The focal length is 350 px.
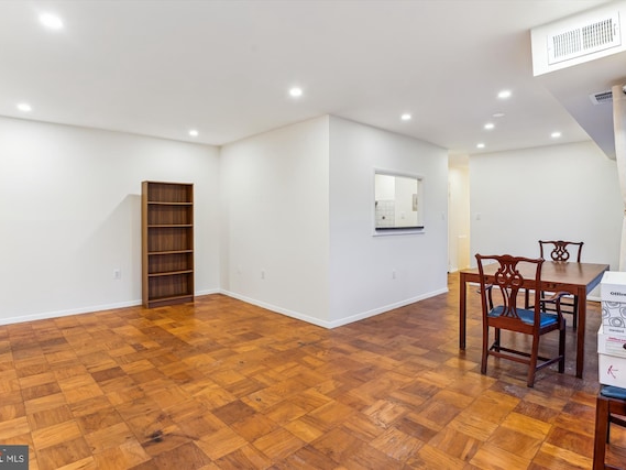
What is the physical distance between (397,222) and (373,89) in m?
3.74

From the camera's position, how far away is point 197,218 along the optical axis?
5.73 meters

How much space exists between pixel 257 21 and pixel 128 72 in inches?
55.4

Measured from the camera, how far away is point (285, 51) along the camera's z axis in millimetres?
2566

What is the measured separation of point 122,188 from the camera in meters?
4.96

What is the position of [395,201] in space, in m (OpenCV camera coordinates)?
(1.59, -0.64, 6.82)

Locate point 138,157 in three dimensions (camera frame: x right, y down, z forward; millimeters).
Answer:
(-2563, -1128, 5089)

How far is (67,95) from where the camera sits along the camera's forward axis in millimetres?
3414

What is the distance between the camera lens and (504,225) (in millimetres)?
6519

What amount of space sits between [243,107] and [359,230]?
1.98 m

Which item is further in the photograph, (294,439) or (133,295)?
(133,295)

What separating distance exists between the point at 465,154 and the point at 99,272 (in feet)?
21.6

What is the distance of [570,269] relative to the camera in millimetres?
3556

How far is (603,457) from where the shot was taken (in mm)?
1570

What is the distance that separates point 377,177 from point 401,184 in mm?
524

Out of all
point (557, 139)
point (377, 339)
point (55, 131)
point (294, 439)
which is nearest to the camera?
point (294, 439)

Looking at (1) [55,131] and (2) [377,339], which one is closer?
(2) [377,339]

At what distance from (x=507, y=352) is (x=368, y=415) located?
1745mm

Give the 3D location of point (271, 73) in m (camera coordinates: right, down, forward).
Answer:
(-0.35, -1.36, 2.95)

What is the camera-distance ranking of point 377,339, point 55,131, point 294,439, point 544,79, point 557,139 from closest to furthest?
point 294,439
point 544,79
point 377,339
point 55,131
point 557,139

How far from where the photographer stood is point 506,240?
651 centimetres

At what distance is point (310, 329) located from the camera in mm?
4012

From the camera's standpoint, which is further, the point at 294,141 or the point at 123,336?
the point at 294,141
